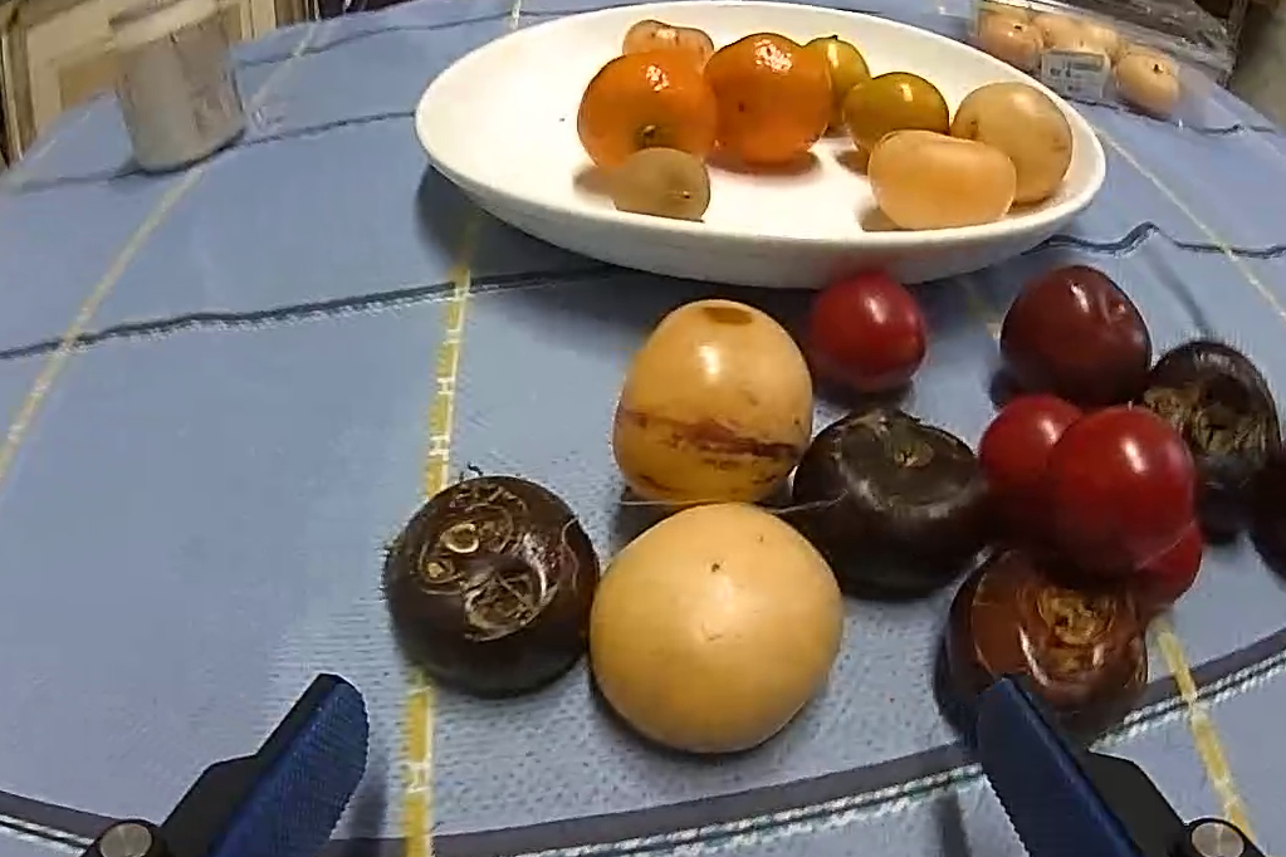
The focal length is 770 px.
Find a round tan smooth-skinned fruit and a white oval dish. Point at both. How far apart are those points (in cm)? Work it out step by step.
Round tan smooth-skinned fruit: pixel (717, 613), depth ≈ 12.0 cm
White oval dish: pixel (493, 120), depth ≈ 27.9 cm
Gap in the image plane ≈ 17.8 cm
Depth gap = 27.9 - 12.0 = 15.9 cm
Total distance = √(gap in the image plane² + depth gap²) = √(17.8² + 15.9²) = 23.9 cm
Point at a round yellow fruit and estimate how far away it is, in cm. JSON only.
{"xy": [1017, 120], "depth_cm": 22.9}
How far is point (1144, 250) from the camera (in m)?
0.254
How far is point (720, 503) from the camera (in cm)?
14.1
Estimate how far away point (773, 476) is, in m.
0.144
